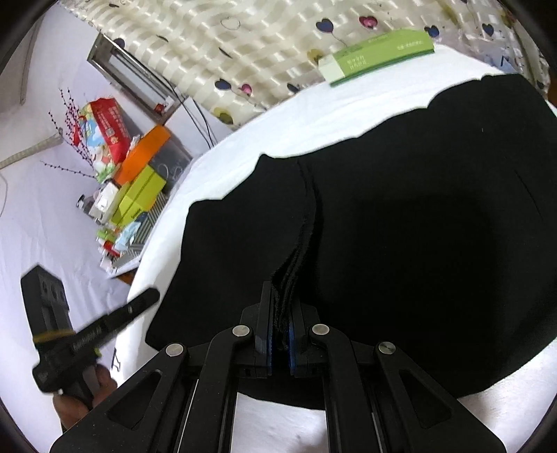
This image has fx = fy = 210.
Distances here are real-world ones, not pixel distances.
Please determine how far apart the spot at pixel (416, 282) and the spot at pixel (153, 119) are. Round it. Answer: roughly 0.93 m
What's the distance from my viewpoint to the spot at pixel (153, 119)? Round it. Answer: roughly 0.66 m
What's the camera's distance to the spot at pixel (278, 224)? Round it. Answer: roughly 0.16 m
Find which of the spot at pixel (351, 174) and the spot at pixel (416, 282) lies farther from the camera. Answer: the spot at pixel (351, 174)
camera to the spot at pixel (152, 191) distance pls
Round it. Answer: roughly 0.61 m
Tell me how far into the scene the spot at pixel (149, 359) sits, measured from the camera. Round it. Answer: roughly 0.20 m
Are the camera and the spot at pixel (392, 188) less than 0.08 m apart? Reply YES or NO. Answer: NO
